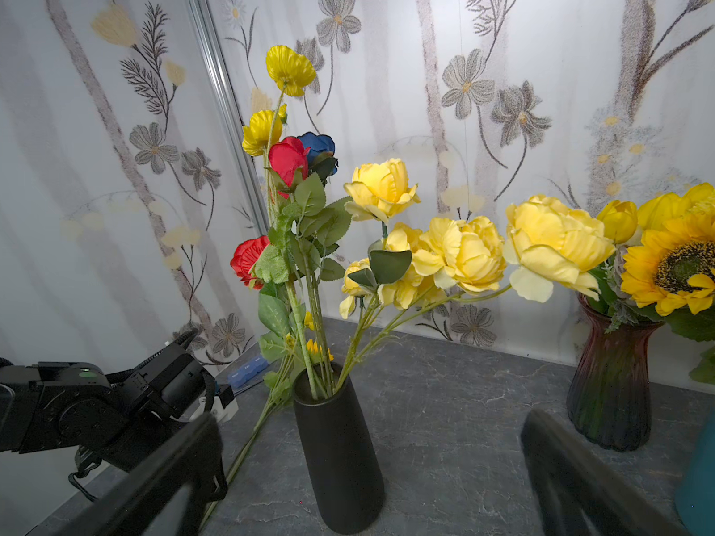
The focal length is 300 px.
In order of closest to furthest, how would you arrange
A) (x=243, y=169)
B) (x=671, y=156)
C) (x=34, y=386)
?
(x=34, y=386) → (x=671, y=156) → (x=243, y=169)

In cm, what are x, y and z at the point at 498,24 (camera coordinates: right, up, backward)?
(22.9, 37.0, -47.7)

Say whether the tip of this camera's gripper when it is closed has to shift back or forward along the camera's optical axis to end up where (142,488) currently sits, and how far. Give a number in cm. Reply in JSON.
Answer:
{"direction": "back", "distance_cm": 2.8}

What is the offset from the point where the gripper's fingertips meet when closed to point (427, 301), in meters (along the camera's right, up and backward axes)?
(0.062, 0.020, -0.180)

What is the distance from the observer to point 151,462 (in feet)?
0.25

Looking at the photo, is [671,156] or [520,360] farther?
[520,360]

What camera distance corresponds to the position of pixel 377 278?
241 mm

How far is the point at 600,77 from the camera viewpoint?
1.441ft

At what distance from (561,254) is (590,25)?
18.69 inches

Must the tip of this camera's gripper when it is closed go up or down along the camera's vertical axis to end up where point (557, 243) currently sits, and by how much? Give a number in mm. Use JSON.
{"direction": "up", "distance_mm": 61}

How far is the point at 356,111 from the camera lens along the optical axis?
25.72 inches

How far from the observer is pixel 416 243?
0.24 m

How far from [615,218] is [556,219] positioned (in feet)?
0.60

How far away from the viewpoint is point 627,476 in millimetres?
421

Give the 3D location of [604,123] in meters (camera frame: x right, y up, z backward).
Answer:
(0.387, 0.210, -0.457)

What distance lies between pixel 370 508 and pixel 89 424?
340mm

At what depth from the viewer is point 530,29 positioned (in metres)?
0.46

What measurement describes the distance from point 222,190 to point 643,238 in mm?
856

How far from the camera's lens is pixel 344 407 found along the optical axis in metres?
0.37

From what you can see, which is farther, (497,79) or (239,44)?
(239,44)

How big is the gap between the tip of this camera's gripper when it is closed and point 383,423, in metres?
0.54

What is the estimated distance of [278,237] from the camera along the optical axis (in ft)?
1.19

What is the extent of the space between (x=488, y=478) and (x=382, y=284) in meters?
0.39

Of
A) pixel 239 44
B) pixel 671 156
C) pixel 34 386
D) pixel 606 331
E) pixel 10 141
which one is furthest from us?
pixel 239 44

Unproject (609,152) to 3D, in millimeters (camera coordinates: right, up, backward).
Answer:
(402, 172, -466)

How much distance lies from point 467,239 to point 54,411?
0.39 metres
